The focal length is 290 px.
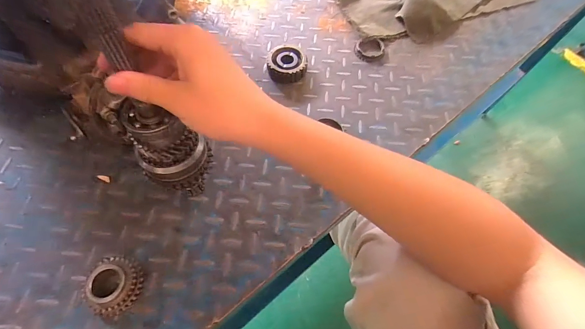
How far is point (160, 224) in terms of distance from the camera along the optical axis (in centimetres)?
38.1

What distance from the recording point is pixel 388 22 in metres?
0.561

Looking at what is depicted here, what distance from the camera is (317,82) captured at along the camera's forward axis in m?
0.504

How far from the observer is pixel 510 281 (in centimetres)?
25.8

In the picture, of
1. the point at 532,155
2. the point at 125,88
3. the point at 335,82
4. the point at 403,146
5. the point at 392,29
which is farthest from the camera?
the point at 532,155

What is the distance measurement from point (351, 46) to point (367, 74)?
0.069 meters

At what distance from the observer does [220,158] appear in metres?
0.429

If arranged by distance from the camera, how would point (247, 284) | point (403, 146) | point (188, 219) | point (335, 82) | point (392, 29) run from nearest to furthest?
point (247, 284), point (188, 219), point (403, 146), point (335, 82), point (392, 29)

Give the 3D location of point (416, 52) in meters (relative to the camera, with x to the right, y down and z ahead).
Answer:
(0.225, -0.203, 0.532)

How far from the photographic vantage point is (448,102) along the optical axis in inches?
18.94

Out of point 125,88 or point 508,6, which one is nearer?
point 125,88

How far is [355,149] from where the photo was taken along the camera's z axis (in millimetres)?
257

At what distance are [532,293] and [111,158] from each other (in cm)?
49.9

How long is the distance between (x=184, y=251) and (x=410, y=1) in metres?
0.575

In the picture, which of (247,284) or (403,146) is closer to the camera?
(247,284)

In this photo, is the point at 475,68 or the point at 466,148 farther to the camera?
the point at 466,148

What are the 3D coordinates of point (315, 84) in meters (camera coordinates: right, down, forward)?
(0.039, -0.137, 0.501)

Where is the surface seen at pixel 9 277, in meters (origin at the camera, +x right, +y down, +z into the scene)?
(-0.334, 0.134, 0.344)

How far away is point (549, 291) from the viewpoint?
226mm

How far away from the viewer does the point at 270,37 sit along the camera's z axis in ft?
1.804

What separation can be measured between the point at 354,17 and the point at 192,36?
44.9 cm

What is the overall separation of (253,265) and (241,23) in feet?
1.478

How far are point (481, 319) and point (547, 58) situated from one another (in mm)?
1719
